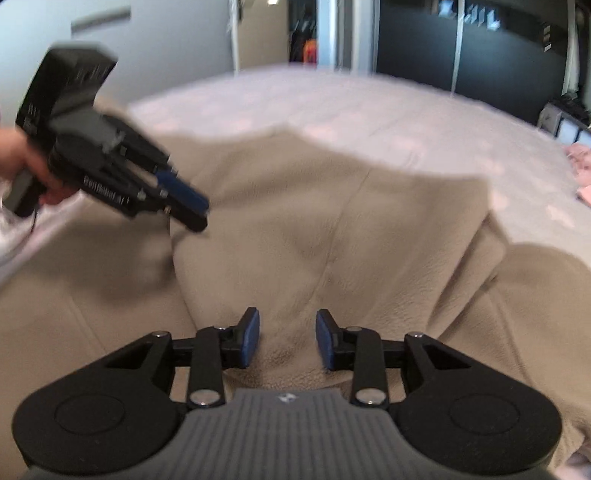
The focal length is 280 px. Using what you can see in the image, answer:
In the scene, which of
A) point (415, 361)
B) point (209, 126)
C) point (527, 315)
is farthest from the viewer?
point (209, 126)

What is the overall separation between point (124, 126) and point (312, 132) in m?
0.440

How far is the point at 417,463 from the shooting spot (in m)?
0.034

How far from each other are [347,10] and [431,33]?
5.815 ft

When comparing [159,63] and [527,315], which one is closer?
[527,315]

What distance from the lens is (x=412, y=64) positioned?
184.9 cm

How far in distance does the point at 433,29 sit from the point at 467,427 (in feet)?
8.163

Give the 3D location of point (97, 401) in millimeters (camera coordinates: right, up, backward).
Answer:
(-45, -36, -44)

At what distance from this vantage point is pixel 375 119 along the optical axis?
0.702 metres

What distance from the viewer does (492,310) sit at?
19.6 centimetres

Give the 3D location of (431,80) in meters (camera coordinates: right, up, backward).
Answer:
(1.091, 1.282, -1.827)

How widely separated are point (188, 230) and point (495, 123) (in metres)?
1.176

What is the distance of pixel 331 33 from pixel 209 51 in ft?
6.651

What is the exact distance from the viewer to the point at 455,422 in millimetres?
43

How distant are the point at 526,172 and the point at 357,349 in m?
0.751

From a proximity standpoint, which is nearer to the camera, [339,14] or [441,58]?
[441,58]

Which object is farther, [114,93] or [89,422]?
[114,93]

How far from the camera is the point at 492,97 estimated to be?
61.09 inches

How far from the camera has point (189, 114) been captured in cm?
77.6

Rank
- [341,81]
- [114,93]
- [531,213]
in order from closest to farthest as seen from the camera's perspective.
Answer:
[531,213] → [341,81] → [114,93]

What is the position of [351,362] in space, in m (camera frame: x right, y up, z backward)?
(0.019, -0.040, -0.087)

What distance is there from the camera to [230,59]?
1.952 meters

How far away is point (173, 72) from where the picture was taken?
5.464 ft
